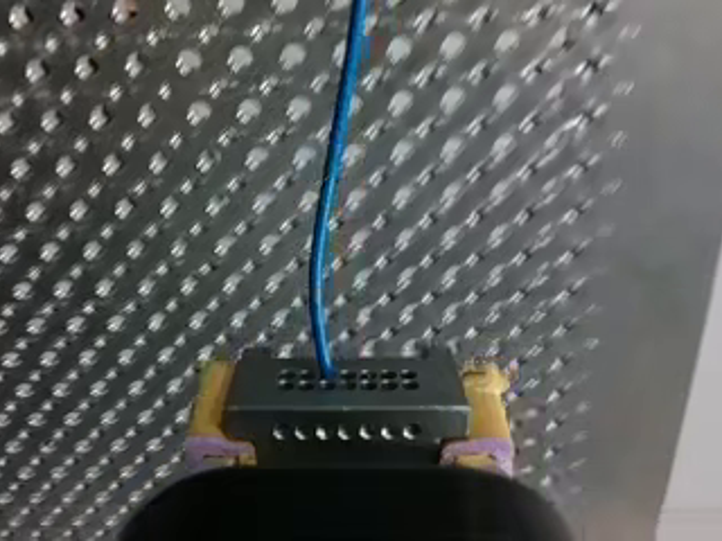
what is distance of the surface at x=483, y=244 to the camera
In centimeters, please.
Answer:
29.4 cm
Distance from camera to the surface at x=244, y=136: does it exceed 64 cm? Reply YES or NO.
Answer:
NO
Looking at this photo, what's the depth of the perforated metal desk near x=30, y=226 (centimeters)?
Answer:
29.8 cm
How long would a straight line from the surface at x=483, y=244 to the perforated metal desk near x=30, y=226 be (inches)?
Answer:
7.8 in
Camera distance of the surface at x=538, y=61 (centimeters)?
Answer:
25.6 cm
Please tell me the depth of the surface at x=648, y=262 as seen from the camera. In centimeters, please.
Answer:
29.6 cm
